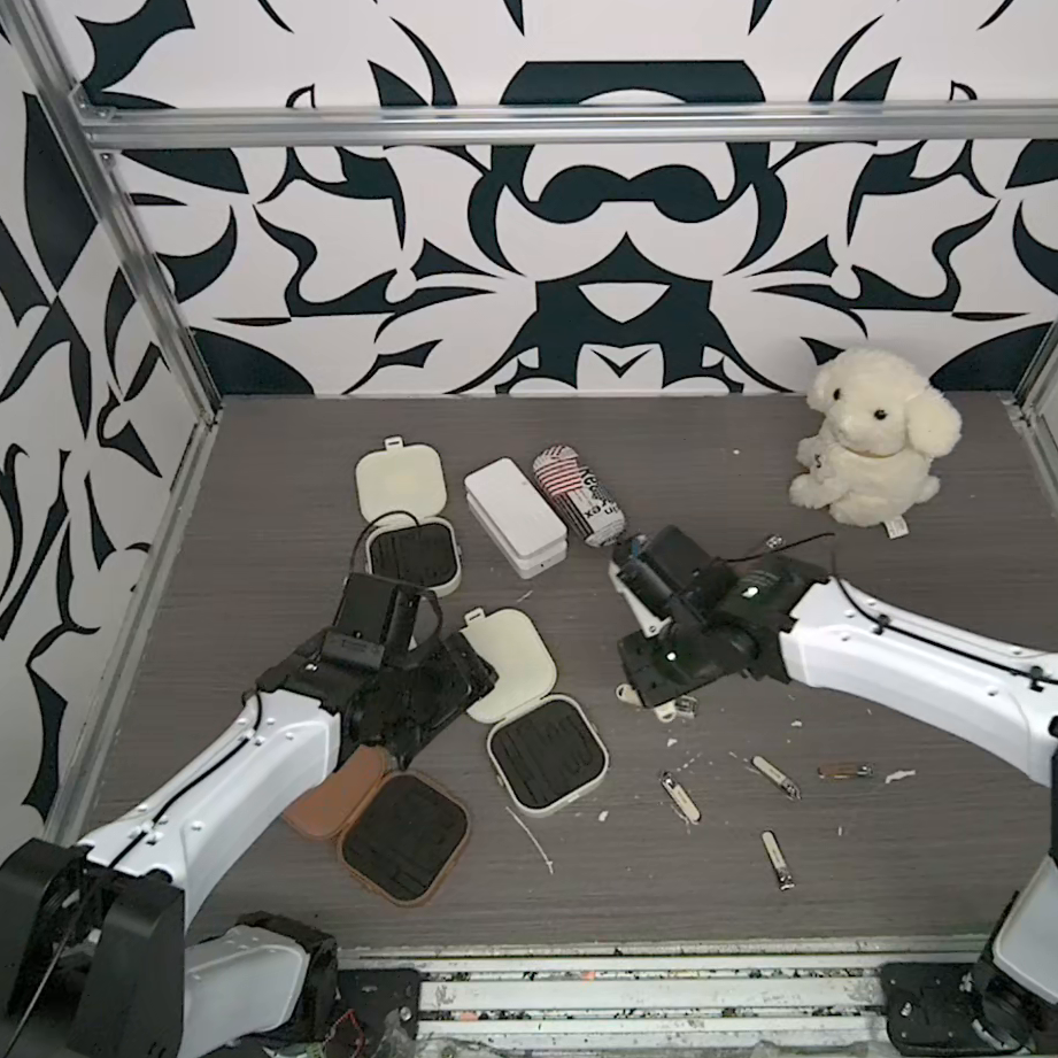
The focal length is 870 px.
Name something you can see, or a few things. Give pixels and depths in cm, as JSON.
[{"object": "flag pattern can", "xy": [596, 515], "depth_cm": 106.2}]
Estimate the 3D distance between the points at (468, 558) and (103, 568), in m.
0.427
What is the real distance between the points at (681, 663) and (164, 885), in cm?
41.1
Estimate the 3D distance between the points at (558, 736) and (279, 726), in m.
0.395
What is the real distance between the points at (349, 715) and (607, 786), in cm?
36.3
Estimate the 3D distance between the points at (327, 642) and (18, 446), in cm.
44.1
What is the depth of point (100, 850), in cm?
45.0
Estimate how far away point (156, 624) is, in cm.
103.5
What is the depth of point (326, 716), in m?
0.595
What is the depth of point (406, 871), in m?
0.825
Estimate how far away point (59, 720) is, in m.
0.945
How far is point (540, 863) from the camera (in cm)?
84.3
